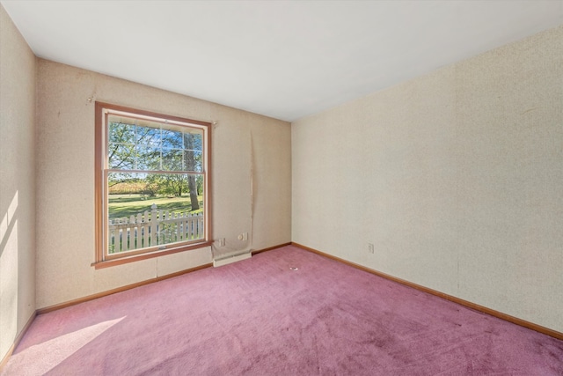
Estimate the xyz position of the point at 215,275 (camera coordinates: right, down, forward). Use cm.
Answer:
(-93, 124, 297)

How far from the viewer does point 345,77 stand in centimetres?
254

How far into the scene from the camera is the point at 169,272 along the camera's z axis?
287 centimetres

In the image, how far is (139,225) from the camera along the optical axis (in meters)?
2.82

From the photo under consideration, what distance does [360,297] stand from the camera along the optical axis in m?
2.37

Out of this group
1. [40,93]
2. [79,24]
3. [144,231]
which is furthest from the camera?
[144,231]

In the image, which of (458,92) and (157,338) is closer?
(157,338)

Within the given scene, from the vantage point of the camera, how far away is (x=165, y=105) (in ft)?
9.35

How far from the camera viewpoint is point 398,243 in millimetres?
2729

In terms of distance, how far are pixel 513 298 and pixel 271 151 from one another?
358 centimetres

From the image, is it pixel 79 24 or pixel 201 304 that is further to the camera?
pixel 201 304

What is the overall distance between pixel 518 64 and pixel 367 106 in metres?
1.46

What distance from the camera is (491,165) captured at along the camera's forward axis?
2.02 meters

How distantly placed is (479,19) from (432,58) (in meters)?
0.51

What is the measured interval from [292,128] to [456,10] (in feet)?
9.73

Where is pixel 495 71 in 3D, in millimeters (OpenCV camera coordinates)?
(2055, -1114, 2004)

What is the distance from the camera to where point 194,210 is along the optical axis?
326 centimetres

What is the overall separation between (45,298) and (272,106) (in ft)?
11.8

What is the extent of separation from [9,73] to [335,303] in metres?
3.44

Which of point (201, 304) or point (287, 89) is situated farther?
point (287, 89)

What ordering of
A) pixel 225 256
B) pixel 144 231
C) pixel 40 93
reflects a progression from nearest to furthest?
pixel 40 93, pixel 144 231, pixel 225 256

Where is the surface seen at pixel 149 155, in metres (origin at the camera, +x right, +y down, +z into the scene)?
(-1.76, -0.44, 2.80)

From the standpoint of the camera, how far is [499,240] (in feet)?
6.52
